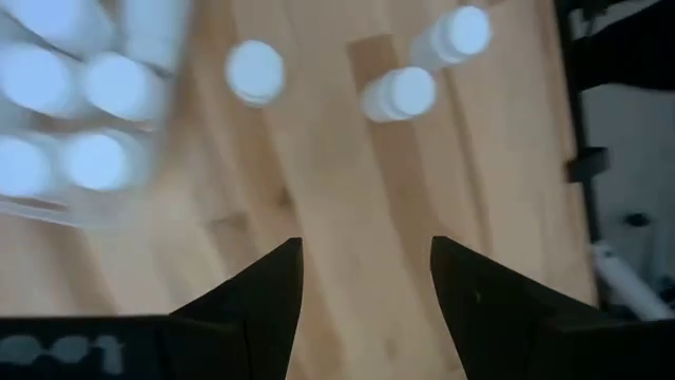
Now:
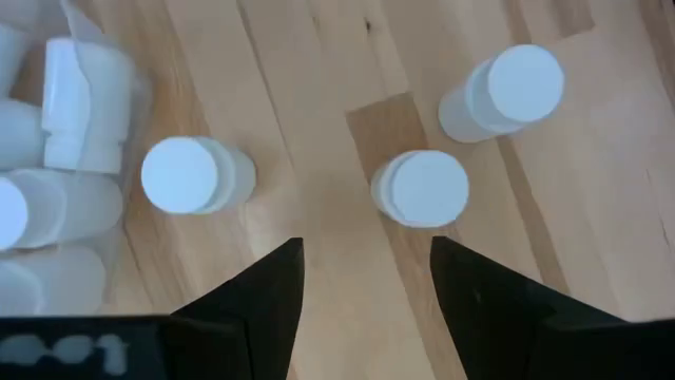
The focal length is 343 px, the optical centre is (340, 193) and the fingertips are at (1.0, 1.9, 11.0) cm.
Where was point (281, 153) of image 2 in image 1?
[295, 64]
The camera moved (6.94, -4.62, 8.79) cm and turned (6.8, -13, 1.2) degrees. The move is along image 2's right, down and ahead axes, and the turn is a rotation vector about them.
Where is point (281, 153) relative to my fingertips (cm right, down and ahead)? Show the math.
In image 1: (295, 64)
Lens distortion: small
With the camera's turn undone = (295, 64) rotated by (-6.8, 13, -1.2) degrees = (371, 109)
Disparity in x = 371 - 281 = 90 px
Pixels from centre = 371 - 340 = 31 px
Depth = (focal length × move right - pixels from centre × move ahead) / disparity = (343 × 6.94 - 31 × 8.79) / 90 = (2380.42 - 272.49) / 90 = 2107.93 / 90 = 23.4 cm
Right of the camera = (x - centre x) × depth / focal length = (281 - 340) × 23.4 / 343 = -4.0 cm
Down from the camera = (y - centre y) × depth / focal length = (153 - 193) × 23.4 / 343 = -2.7 cm
Offset = (right, down, depth) - fingertips = (-4.0, -2.7, 23.4) - (1.0, 1.9, 11.0) = (-5.0, -4.6, 12.4) cm
Between the fingers? no
